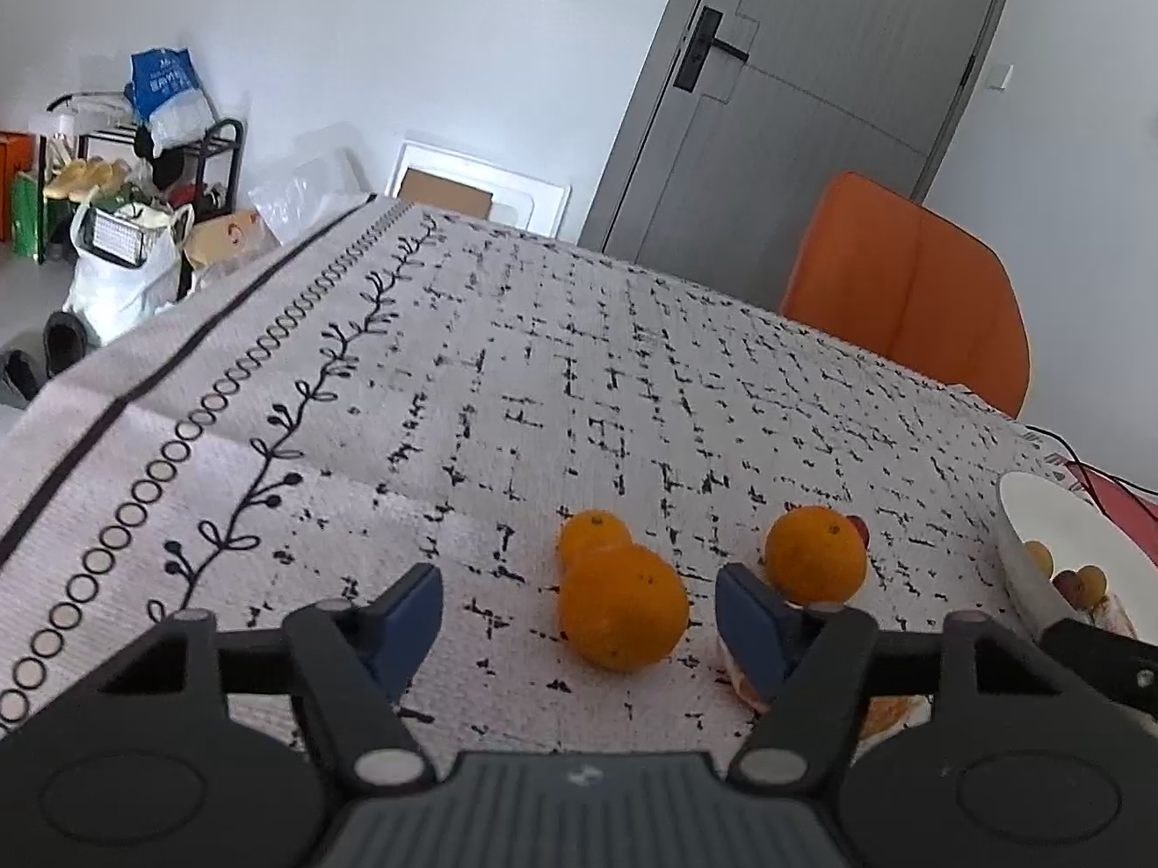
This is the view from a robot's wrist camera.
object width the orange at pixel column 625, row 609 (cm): 3.7
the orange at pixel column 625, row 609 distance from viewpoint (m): 0.176
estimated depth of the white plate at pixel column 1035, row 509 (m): 0.351
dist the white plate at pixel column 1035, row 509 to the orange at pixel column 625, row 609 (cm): 33.3
